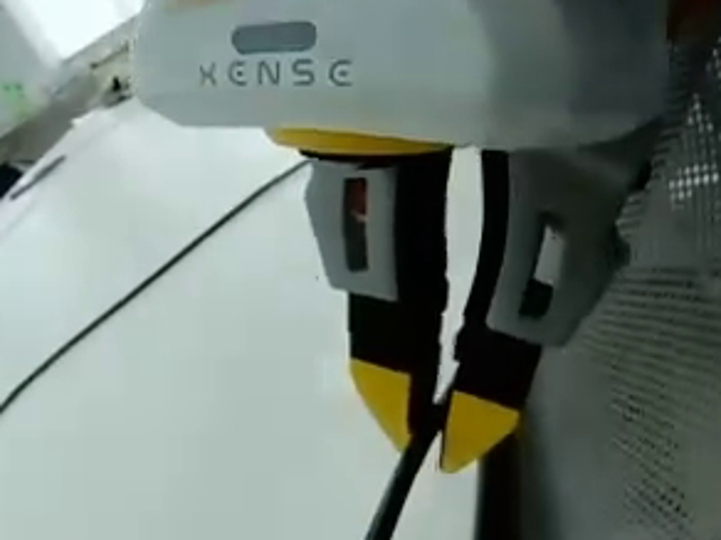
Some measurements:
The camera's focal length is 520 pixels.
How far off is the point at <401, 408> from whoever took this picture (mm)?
About 144 millimeters from the camera.
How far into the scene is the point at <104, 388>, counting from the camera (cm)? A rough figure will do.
38 centimeters from the camera.
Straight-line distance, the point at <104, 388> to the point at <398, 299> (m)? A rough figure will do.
Looks like 0.34 meters.
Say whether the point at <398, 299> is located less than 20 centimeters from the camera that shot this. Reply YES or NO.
YES
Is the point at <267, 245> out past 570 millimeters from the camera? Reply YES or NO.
NO
